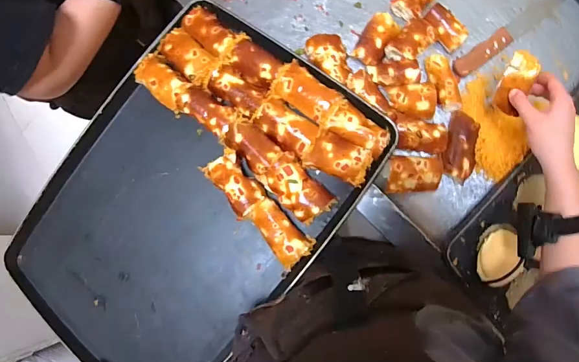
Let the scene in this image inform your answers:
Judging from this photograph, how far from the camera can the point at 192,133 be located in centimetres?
59.5

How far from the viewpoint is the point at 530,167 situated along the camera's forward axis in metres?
0.54

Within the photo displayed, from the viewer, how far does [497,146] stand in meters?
0.54

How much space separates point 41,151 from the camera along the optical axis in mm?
1629

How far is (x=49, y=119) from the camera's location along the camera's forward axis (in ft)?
5.28

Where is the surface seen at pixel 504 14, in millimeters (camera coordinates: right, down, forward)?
(378, -272, 574)

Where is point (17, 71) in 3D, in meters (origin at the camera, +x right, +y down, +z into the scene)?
(-0.339, -0.123, 0.399)

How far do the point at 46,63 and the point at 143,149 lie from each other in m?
0.21

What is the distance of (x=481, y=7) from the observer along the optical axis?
0.58m

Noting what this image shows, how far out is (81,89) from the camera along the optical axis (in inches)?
24.58

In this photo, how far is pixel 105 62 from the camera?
2.029 feet

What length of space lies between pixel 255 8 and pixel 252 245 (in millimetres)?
385

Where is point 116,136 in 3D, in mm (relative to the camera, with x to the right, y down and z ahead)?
(-279, -65, 599)

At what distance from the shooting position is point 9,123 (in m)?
1.53
